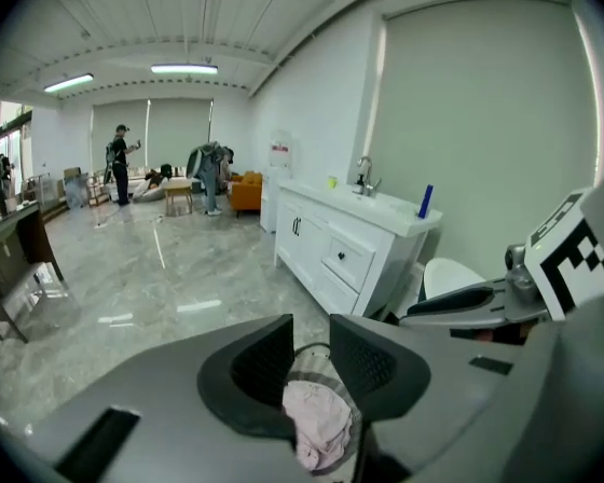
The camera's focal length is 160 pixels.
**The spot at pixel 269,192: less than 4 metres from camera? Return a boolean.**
True

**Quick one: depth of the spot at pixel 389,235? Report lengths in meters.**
0.53 metres

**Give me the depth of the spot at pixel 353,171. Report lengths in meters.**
1.27 metres

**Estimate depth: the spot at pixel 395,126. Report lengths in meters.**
0.96 metres

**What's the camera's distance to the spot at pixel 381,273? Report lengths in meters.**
0.59 metres

